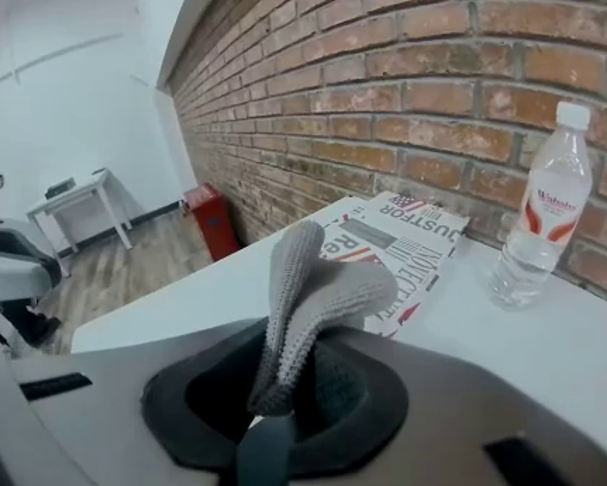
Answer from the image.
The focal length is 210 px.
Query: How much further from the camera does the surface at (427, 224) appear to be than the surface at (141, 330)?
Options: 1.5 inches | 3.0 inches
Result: 3.0 inches
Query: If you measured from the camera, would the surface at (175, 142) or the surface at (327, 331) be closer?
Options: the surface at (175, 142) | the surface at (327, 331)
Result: the surface at (327, 331)
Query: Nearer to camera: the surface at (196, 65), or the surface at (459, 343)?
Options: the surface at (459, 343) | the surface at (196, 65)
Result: the surface at (459, 343)
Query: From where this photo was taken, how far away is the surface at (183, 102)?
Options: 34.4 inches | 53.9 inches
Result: 53.9 inches
